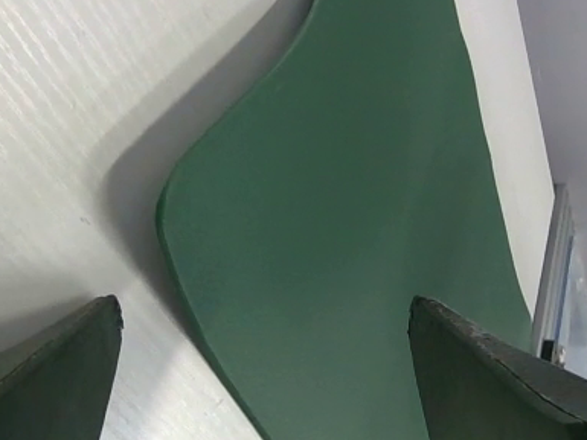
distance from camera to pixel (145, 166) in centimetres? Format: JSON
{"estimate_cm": 16.2}
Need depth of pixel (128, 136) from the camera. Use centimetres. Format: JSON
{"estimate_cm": 15.7}
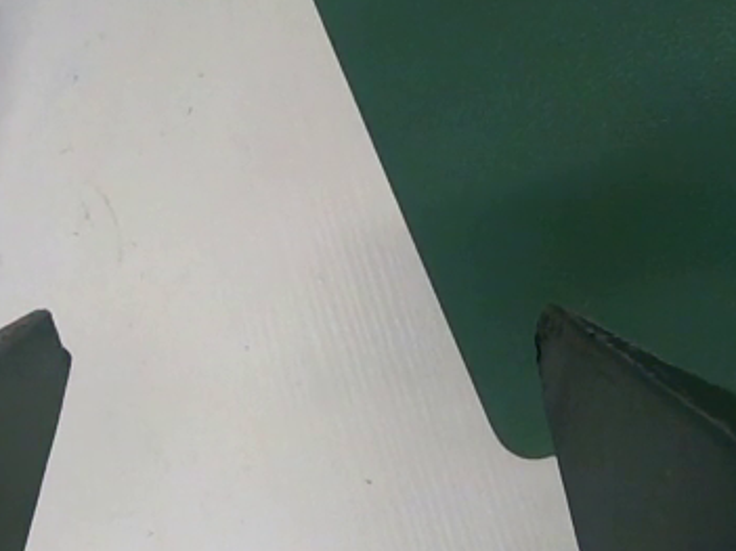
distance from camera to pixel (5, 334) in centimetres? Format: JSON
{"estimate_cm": 12.4}
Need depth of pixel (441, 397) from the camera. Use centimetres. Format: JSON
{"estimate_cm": 32.1}
